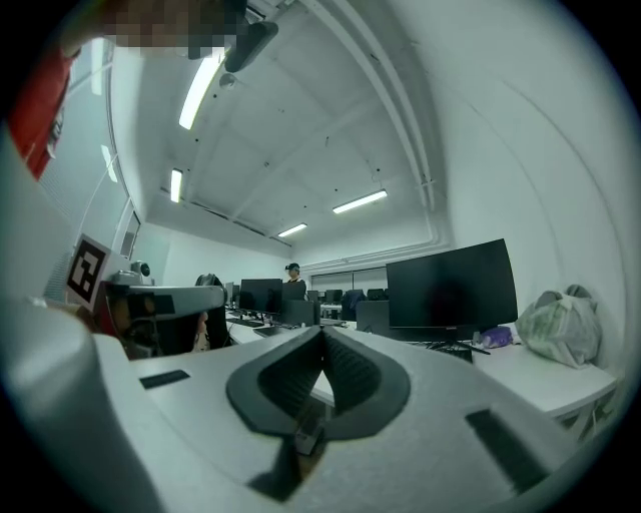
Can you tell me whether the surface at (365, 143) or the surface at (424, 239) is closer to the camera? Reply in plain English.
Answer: The surface at (365, 143) is nearer.
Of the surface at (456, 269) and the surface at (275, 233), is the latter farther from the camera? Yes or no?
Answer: yes
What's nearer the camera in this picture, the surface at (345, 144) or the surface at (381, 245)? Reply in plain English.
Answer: The surface at (345, 144) is closer.
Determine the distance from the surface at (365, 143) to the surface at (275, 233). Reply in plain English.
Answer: Straight line: 4.15m.
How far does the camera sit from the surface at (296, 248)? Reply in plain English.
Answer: About 6.24m.
